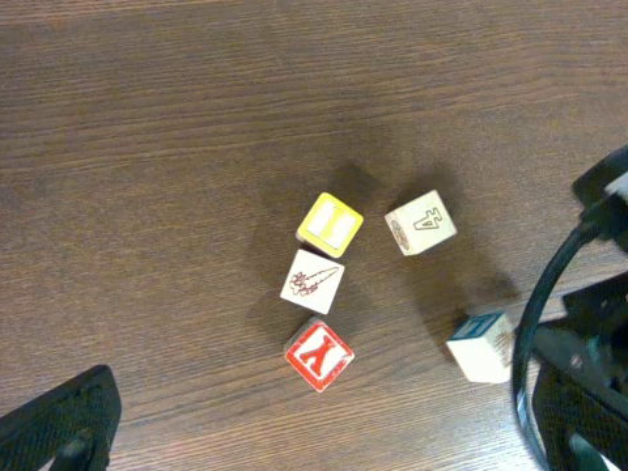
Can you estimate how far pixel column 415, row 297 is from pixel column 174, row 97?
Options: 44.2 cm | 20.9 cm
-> 20.9 cm
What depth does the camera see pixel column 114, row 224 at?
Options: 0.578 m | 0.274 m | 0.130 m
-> 0.274 m
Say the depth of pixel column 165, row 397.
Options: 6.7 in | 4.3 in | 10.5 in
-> 10.5 in
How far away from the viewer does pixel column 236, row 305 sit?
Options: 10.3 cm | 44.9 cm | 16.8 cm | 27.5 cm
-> 27.5 cm
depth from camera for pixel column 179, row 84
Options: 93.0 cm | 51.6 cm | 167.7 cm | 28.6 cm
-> 28.6 cm
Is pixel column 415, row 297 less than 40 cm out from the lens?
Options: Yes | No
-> Yes
